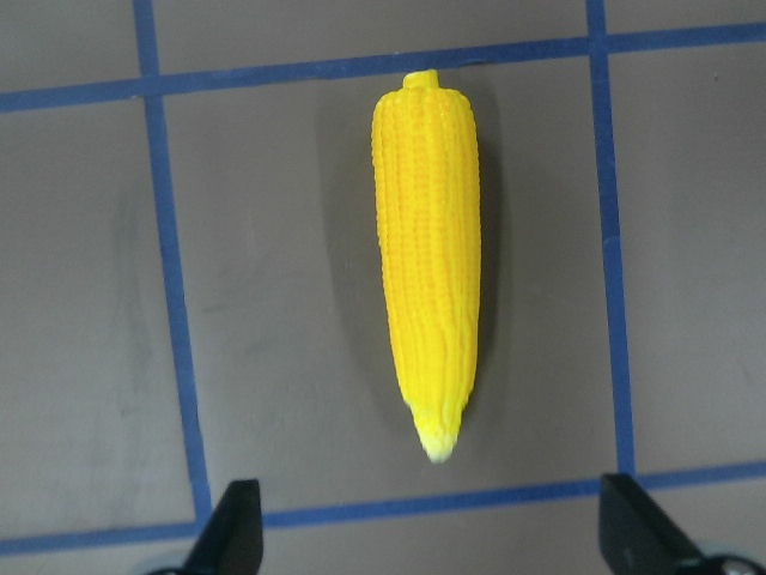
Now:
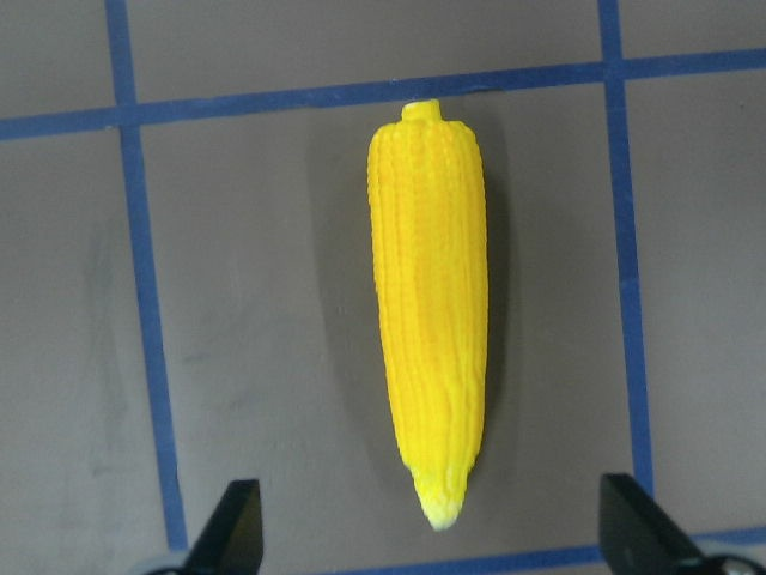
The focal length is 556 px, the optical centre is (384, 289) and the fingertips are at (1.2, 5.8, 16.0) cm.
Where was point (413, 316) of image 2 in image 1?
[413, 264]
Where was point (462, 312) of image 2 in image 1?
[457, 260]
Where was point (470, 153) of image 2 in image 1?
[465, 118]
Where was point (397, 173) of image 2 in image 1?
[399, 135]
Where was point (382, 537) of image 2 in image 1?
[384, 471]
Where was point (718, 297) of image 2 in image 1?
[693, 255]
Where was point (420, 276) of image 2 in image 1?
[419, 228]
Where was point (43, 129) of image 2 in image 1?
[74, 99]
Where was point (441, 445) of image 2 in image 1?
[437, 381]
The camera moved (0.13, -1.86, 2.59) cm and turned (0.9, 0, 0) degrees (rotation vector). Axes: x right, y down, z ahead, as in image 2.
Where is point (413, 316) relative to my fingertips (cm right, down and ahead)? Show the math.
Same point in image 1: (413, 264)
Lens distortion: small
With the camera's turn undone = (413, 264) rotated by (-0.9, 0, 0) degrees = (413, 273)
Shift in y = 273 - 316 = -43 px
Pixels from centre = 273 - 289 = -16 px
Depth = (focal length · move down - pixels from centre · move ahead) / shift = (556 · (-1.86) - (-16) · 2.59) / (-43) = (-1034.16 - (-41.44)) / (-43) = -992.72 / (-43) = 23.1 cm
Right of the camera = (x - centre x) · depth / focal length = (413 - 384) · 23.1 / 556 = 1.2 cm
Down from the camera = (y - centre y) · depth / focal length = (316 - 289) · 23.1 / 556 = 1.1 cm
From the fingertips = (right, down, depth) - fingertips = (1.2, 1.1, 23.1) - (1.2, 5.8, 16.0) = (0.0, -4.7, 7.1) cm
Between the fingers? no
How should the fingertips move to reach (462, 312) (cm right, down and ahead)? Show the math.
Same point in image 1: (457, 260)
Lens distortion: small
With the camera's turn undone = (457, 260) rotated by (-0.9, 0, 0) degrees = (457, 269)
Shift in y = 269 - 312 = -43 px
Pixels from centre = 269 - 289 = -20 px
Depth = (focal length · move down - pixels from centre · move ahead) / shift = (556 · (-1.86) - (-20) · 2.59) / (-43) = (-1034.16 - (-51.8)) / (-43) = -982.36 / (-43) = 22.8 cm
Right of the camera = (x - centre x) · depth / focal length = (462 - 384) · 22.8 / 556 = 3.2 cm
Down from the camera = (y - centre y) · depth / focal length = (312 - 289) · 22.8 / 556 = 0.9 cm
From the fingertips = (right, down, depth) - fingertips = (3.2, 0.9, 22.8) - (1.2, 5.8, 16.0) = (2.0, -4.9, 6.8) cm
Between the fingers? no
